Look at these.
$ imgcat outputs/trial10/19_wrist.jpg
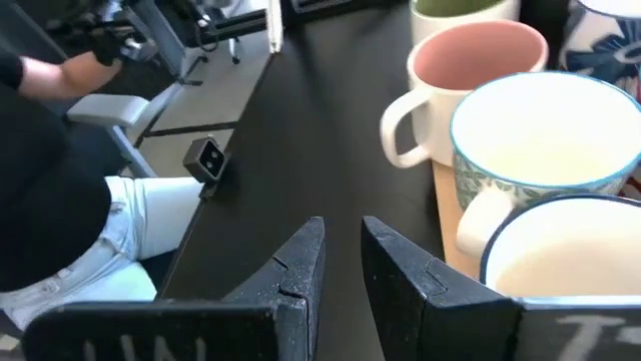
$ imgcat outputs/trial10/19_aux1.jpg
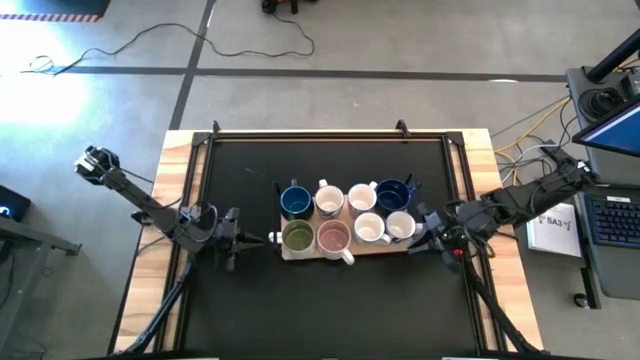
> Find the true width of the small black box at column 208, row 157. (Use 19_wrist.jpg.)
0.052 m.
